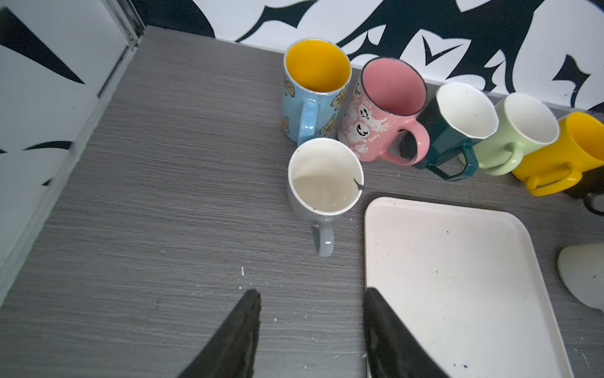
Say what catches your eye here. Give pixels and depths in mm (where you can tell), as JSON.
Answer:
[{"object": "grey mug", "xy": [325, 183]}, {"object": "beige tray", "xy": [458, 261], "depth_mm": 311}]

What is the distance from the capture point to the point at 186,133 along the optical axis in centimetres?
32.5

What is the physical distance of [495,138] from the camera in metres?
0.310

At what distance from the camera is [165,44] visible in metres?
0.380

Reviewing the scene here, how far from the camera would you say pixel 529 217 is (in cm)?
36.0

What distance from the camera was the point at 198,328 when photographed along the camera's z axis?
24.1 cm

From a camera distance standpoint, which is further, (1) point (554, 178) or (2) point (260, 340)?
(1) point (554, 178)

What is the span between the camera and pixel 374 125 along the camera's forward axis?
265 mm

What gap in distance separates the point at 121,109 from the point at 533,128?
62.4cm

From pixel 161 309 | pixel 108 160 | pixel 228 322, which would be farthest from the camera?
pixel 108 160

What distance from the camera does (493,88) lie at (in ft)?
1.596

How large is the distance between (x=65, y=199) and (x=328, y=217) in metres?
0.335

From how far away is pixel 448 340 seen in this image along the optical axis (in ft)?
0.893

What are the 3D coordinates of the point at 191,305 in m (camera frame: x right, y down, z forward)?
(-0.139, 0.137, 0.248)

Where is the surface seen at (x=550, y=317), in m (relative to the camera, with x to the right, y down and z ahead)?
(0.334, 0.179, 0.294)

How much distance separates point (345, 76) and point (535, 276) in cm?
39.1

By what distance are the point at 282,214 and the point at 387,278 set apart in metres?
0.166

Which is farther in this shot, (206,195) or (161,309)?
(206,195)
